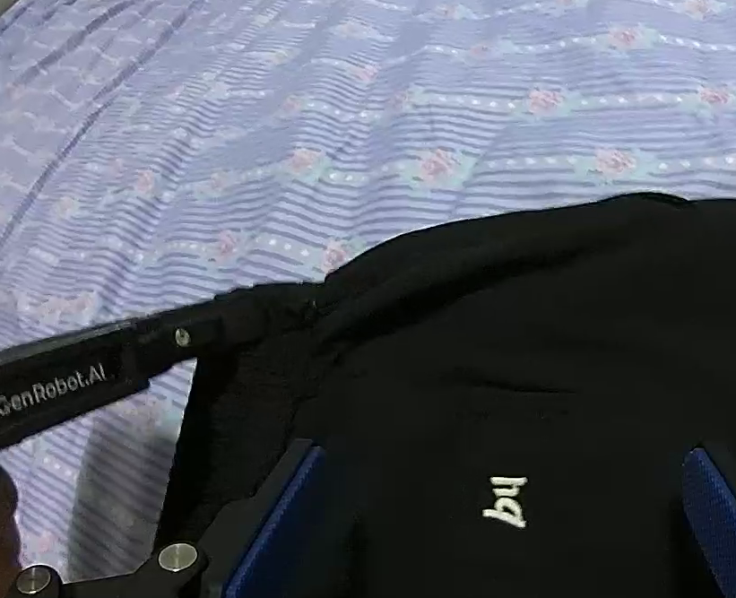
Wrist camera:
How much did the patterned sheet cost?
Can't tell from the photo.
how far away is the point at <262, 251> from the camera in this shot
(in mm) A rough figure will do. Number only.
290
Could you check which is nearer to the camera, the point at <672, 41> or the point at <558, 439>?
point at <558, 439>
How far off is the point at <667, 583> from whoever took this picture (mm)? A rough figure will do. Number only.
103
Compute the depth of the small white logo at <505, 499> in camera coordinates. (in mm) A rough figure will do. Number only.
135
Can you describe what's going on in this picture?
A dark piece of fabric, possibly clothing, with small white lettering lies on a pale purple sheet with stripes and pink flowers. A black gripper arm reaches in from the left and touches the edge of the fabric. Blue-padded jaws of another gripper show along the bottom of the view.
